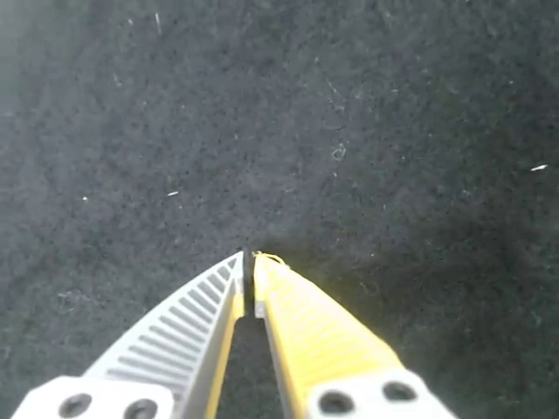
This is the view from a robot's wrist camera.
### Tell me the distance from the viewpoint to pixel (320,30). (Unit: cm) Digits only.
12.2

### camera to pixel (368,104) distance pls
(Unit: cm) Digits only.
12.5

### Need to know the nearer one: pixel (362,188) or pixel (272,318).
pixel (272,318)

### What's the as-the-crow-flies distance from pixel (320,30) to pixel (162,93), in cm? Digits only.
5.2

### Distance of pixel (162,93) from the lens, in cm? Digits only.
12.3

### distance camera pixel (65,362)
(Unit: cm) Digits only.
13.5

